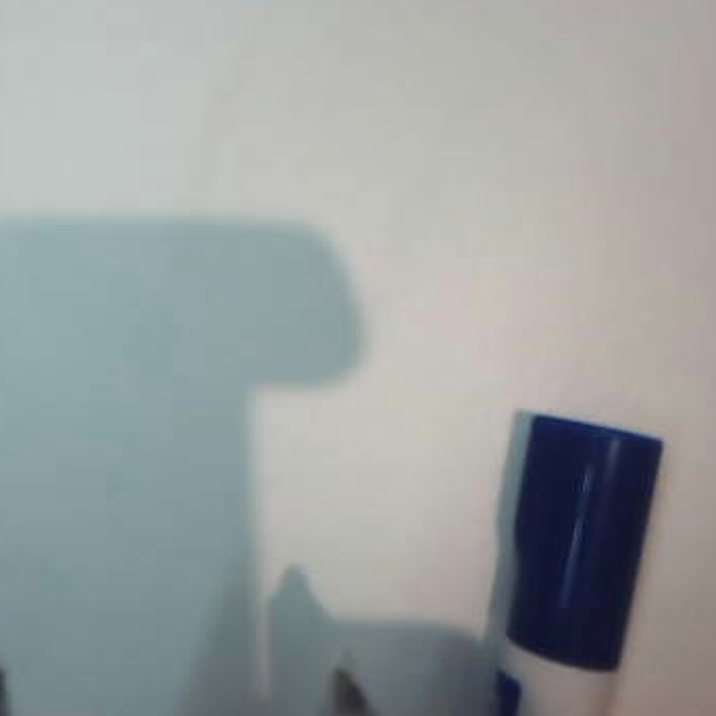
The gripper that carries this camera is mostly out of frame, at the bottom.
Work out where to send the fingers, relative to themselves, to reach the blue-capped marker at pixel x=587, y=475. Answer in a sentence. From the current fingertip position, the blue-capped marker is reached by moving 5.2 cm to the right, 0.3 cm up and 3.4 cm forward.
